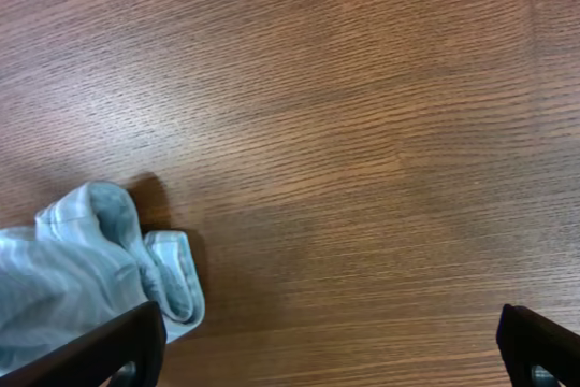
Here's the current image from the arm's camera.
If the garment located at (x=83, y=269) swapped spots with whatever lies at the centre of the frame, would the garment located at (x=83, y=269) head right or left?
Right.
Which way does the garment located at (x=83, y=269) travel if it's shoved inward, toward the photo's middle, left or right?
Right.
